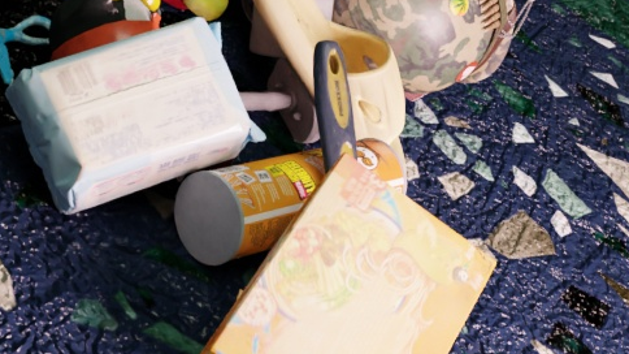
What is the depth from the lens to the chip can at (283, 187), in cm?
101.0
